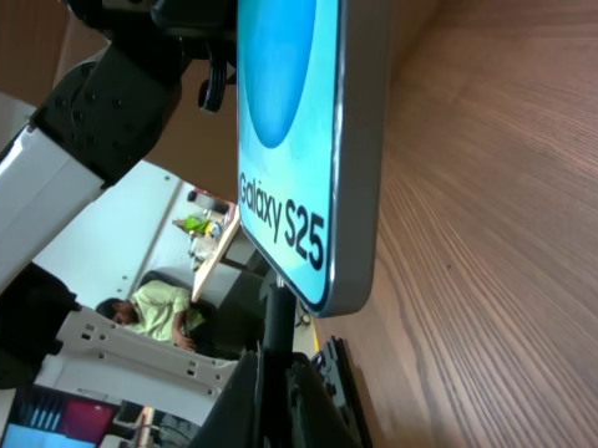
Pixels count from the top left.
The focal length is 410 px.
From where the picture was taken, the spot at <295, 280> is about 7.2 centimetres away.
Comparing the spot at <572, 400> with the spot at <355, 247>, the object at greater depth is the spot at <572, 400>.
Between the spot at <145, 196> and the spot at <481, 60>, the object deeper in the scene is the spot at <145, 196>.
From the lens, the spot at <506, 349> is about 36.8 centimetres away.
In the real scene, the spot at <145, 196> and the spot at <572, 400> are separated by 307.3 centimetres, point to point.
The scene depth at the spot at <288, 42> is 6.7 centimetres.
Between the spot at <481, 60> and the spot at <295, 280>, the distance is 61.7 centimetres.
